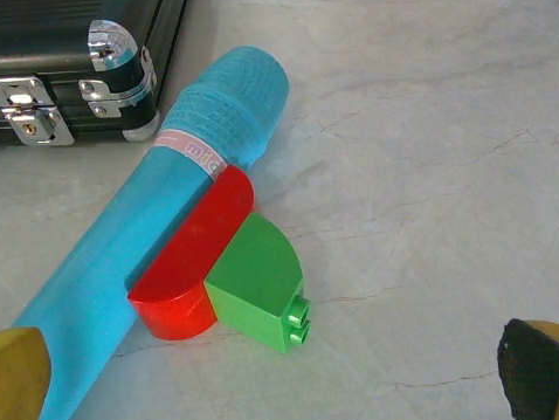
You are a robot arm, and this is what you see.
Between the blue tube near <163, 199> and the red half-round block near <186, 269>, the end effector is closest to the red half-round block.
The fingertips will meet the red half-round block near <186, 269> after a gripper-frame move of 2.9 cm to the left, 2.3 cm down and 5.6 cm forward.
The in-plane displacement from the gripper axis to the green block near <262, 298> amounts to 0.4 cm to the left and 2.6 cm down.
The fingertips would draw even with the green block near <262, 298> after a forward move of 4.5 cm.
